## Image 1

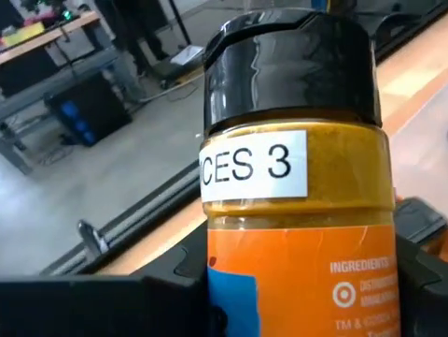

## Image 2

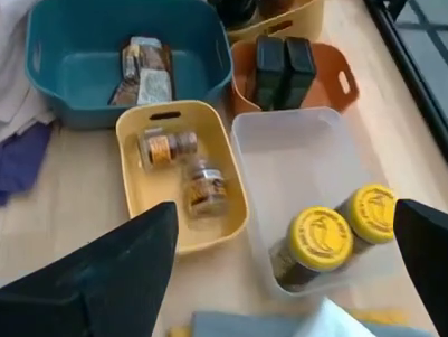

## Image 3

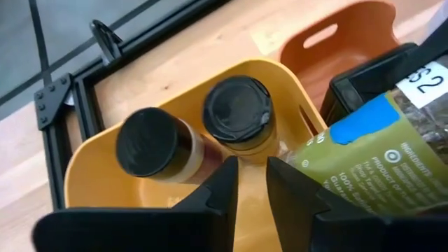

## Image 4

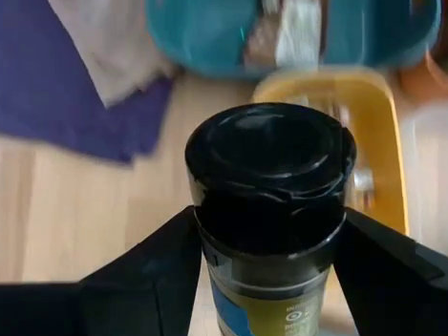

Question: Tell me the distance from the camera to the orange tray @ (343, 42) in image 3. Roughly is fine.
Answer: 0.2 meters

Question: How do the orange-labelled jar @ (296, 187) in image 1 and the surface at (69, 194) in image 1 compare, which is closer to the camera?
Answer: The orange-labelled jar @ (296, 187) in image 1

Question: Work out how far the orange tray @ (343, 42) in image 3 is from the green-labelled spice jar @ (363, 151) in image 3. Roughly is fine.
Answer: 0.2 meters

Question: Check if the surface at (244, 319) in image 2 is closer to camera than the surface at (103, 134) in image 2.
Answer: Yep

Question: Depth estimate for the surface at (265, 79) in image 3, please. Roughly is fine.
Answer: 0.2 meters

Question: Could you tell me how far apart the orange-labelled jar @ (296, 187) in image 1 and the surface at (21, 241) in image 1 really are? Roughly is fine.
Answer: 2.4 meters

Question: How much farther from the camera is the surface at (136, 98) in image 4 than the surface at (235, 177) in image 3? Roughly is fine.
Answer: 0.2 meters

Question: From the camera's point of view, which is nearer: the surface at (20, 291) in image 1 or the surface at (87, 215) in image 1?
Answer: The surface at (20, 291) in image 1

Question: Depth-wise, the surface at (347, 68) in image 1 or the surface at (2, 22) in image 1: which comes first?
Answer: The surface at (347, 68) in image 1

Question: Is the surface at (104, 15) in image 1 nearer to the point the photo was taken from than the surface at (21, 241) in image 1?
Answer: Nope

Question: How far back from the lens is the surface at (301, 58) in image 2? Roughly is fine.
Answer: 0.4 meters

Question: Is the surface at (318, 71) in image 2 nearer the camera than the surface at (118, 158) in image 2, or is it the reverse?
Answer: The surface at (118, 158) in image 2

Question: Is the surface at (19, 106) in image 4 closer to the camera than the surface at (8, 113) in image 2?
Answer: Yep

